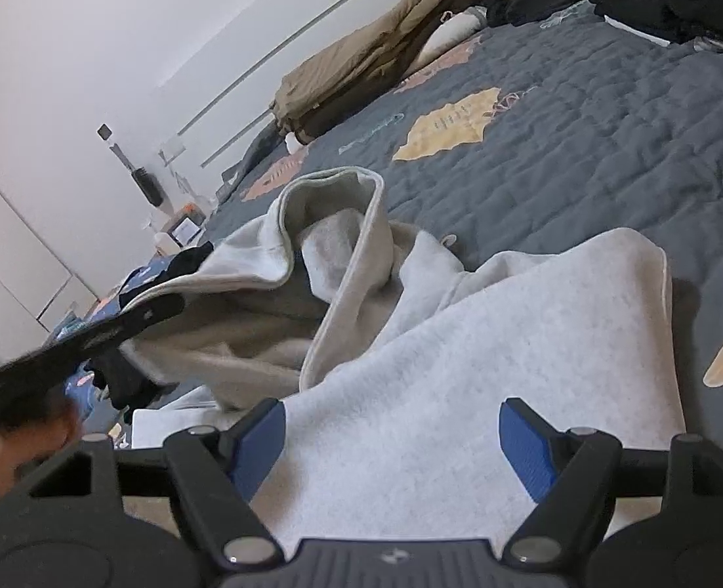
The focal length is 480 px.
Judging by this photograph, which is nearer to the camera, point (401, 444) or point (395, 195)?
point (401, 444)

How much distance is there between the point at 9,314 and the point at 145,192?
91.4cm

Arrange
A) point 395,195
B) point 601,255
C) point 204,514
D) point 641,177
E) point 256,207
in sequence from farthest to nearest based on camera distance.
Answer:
point 256,207 > point 395,195 > point 641,177 > point 601,255 > point 204,514

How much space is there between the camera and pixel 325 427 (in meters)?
0.304

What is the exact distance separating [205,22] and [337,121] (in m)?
0.755

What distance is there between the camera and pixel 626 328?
7.99 inches

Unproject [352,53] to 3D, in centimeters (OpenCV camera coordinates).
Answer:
(-3.2, -66.7, 124.6)

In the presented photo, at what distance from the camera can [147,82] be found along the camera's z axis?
170.5cm

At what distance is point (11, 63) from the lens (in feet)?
5.449

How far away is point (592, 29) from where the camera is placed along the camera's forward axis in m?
0.687

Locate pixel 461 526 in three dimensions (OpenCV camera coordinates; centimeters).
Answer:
(4.6, 11.1, 21.0)

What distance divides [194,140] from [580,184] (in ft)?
5.648

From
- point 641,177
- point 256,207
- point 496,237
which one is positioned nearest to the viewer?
point 641,177

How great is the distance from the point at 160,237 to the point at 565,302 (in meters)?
1.861

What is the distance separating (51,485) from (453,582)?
68 millimetres

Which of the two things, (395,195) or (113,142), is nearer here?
(395,195)

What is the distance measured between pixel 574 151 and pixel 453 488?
0.368m

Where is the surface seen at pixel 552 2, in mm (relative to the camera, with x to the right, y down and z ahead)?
(427, -669, 914)

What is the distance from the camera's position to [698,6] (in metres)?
0.373

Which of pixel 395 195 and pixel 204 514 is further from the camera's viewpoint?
pixel 395 195

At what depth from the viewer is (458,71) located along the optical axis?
98.2 centimetres

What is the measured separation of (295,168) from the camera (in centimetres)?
126.1

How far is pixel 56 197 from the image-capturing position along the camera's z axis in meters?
2.077
